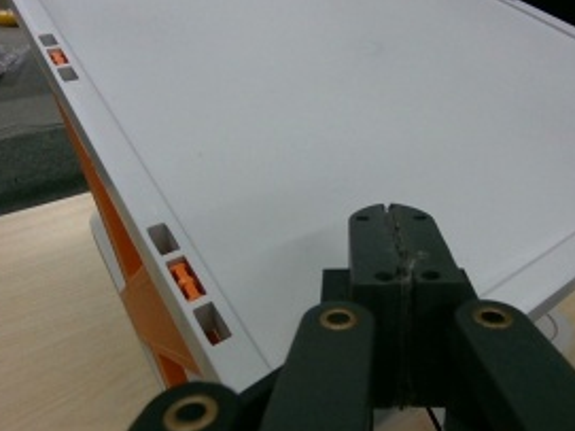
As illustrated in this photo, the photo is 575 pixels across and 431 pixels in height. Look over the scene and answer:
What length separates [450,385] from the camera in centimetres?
7.4

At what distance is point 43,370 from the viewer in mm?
269

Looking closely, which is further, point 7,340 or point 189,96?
point 7,340

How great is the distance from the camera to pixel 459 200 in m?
0.130

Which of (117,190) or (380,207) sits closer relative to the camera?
(380,207)

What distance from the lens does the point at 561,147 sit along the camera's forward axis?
0.152m

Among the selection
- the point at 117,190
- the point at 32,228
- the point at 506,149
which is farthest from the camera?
the point at 32,228

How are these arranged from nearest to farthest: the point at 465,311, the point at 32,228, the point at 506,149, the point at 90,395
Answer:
1. the point at 465,311
2. the point at 506,149
3. the point at 90,395
4. the point at 32,228

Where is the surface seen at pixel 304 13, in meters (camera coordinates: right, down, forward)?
(0.008, -0.094, 0.215)

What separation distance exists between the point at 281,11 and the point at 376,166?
0.113 metres

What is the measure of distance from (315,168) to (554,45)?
0.526 ft

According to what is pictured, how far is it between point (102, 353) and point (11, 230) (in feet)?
0.405

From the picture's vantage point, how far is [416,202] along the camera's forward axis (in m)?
0.119

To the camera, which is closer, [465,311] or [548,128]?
[465,311]

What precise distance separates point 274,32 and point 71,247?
0.706 ft

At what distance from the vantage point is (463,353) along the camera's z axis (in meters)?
0.065

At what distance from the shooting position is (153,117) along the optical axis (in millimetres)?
151

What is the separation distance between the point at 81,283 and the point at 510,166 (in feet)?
0.881

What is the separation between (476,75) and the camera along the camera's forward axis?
0.611 ft

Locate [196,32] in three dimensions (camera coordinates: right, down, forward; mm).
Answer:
(-36, -74, 193)

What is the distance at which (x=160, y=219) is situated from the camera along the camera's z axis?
4.59 inches

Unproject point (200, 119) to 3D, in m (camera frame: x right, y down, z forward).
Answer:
(-0.027, -0.031, 0.152)

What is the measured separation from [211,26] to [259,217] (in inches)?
4.39
